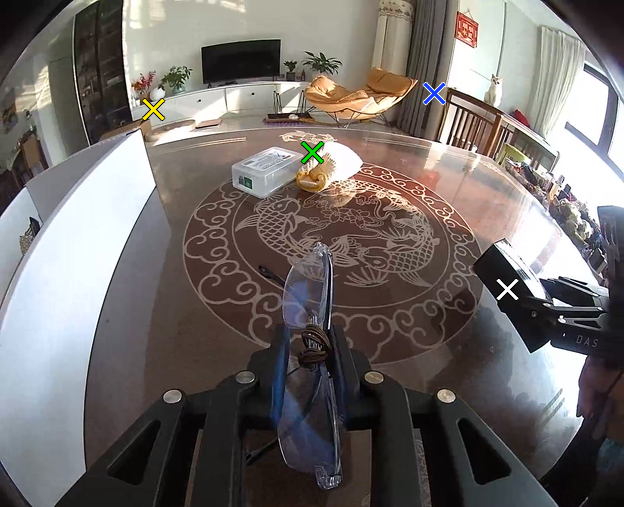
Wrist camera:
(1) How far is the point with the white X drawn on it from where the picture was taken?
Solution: 0.149 m
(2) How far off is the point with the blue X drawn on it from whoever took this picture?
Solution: 1.617 m
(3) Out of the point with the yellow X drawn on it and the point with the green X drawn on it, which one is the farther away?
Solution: the point with the yellow X drawn on it
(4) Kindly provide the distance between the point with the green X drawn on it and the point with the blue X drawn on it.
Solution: 2.320 m
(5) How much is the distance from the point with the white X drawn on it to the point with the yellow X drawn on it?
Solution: 3.090 m
